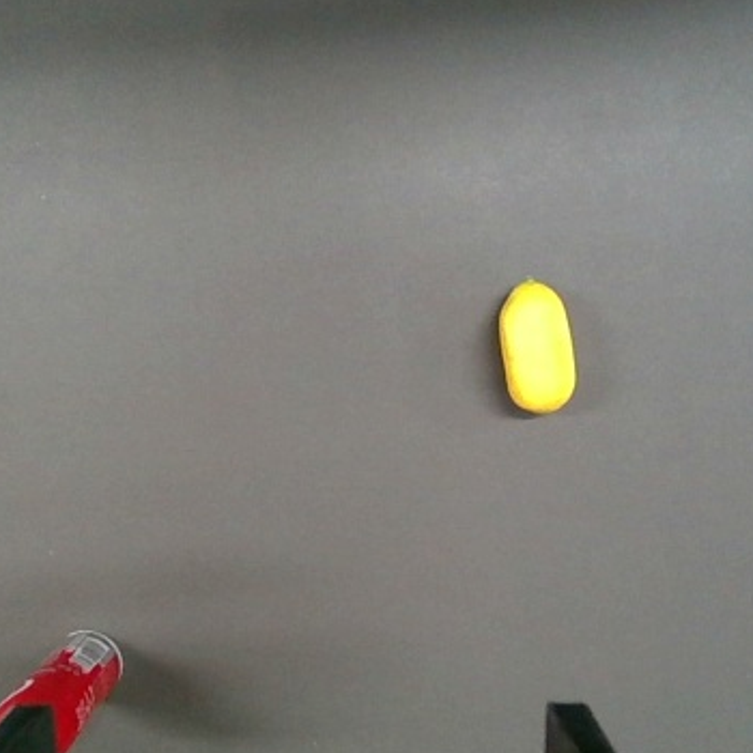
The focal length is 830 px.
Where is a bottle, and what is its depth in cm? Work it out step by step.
Pixel: (65, 691)
Opposite edges: (32, 675), (90, 717)
Apparent size = sqrt((90 - 32)^2 + (717 - 675)^2) = 72 px
Physical size: about 4.9 cm
Distance = focal length * physical size / apparent size = 830 * 4.9 / 72 = 56.5 cm
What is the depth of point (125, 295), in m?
0.584
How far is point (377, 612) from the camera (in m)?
0.618
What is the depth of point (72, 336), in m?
0.590
